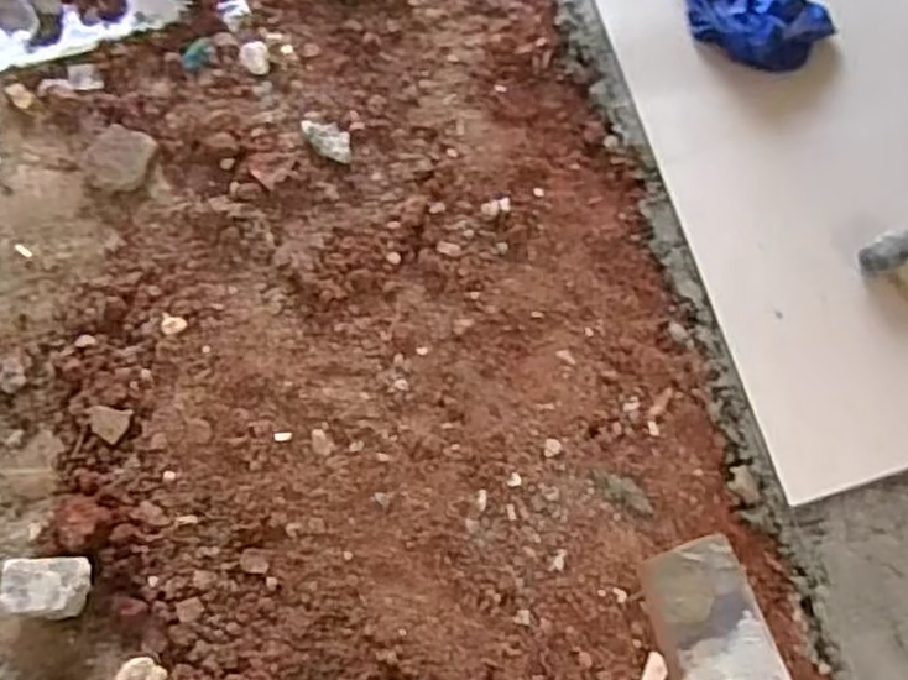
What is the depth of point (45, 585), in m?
1.250
